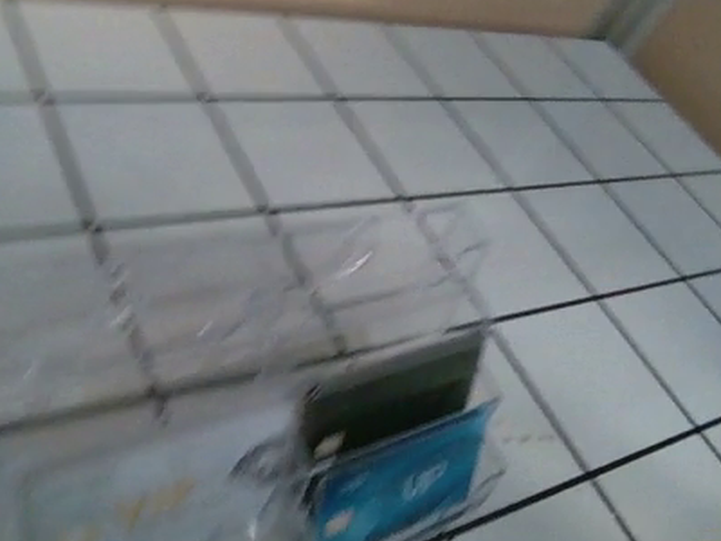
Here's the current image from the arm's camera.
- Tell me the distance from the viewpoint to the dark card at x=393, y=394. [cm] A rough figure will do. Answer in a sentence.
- The depth of the dark card at x=393, y=394 is 27 centimeters.
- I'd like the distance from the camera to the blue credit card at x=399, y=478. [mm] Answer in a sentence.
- The blue credit card at x=399, y=478 lies at roughly 275 millimeters from the camera.
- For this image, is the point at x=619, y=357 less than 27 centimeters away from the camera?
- No
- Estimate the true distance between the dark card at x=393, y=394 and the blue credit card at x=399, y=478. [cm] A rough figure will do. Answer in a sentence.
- The direct distance between the dark card at x=393, y=394 and the blue credit card at x=399, y=478 works out to 4 centimeters.
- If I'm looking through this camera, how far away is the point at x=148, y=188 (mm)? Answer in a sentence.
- The estimated depth of the point at x=148, y=188 from the camera is 381 millimeters.
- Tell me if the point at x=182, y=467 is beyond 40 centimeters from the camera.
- No
